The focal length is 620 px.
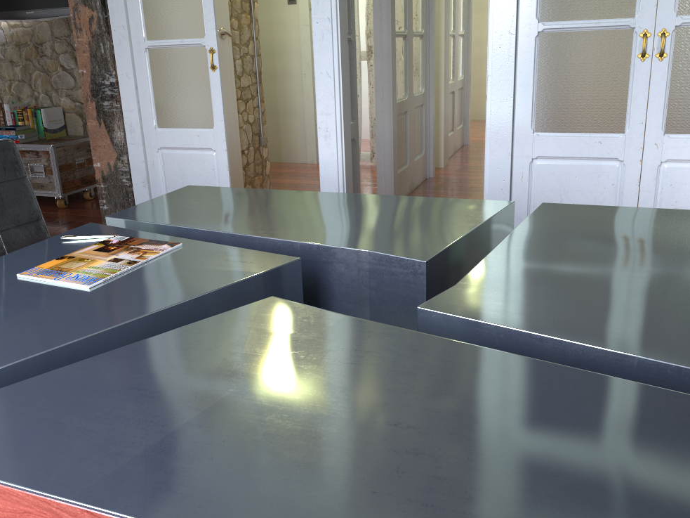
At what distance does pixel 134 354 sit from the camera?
1025mm

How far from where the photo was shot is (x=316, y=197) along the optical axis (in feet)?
6.55

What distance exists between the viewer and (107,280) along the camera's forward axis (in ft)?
4.45

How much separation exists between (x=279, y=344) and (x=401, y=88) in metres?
4.94

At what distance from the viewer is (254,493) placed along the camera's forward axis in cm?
70

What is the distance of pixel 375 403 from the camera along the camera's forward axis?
863mm

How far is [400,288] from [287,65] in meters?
4.90

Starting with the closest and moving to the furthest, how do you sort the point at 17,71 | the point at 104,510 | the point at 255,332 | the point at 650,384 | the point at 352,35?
the point at 104,510, the point at 650,384, the point at 255,332, the point at 352,35, the point at 17,71

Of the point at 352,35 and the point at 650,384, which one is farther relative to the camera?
the point at 352,35

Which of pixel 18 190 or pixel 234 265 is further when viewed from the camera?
pixel 18 190

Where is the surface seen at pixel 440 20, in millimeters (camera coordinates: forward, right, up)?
(5284, 828, 2067)

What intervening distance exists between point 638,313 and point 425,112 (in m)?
4.15

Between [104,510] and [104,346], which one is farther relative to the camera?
[104,346]

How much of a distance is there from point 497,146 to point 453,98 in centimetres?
366

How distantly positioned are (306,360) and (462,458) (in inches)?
12.5

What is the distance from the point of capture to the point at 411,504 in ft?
2.22

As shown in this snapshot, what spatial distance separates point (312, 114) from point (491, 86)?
353 centimetres

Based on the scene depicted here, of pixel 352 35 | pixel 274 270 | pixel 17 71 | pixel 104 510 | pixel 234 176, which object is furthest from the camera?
pixel 17 71

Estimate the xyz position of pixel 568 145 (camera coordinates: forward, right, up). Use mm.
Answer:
(2605, 944, 478)

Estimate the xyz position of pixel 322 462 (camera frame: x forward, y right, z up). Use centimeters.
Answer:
(75, -3, -24)

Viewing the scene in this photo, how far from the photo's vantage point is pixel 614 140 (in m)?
2.54

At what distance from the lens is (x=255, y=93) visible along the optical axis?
4.69m

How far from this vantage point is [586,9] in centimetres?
243
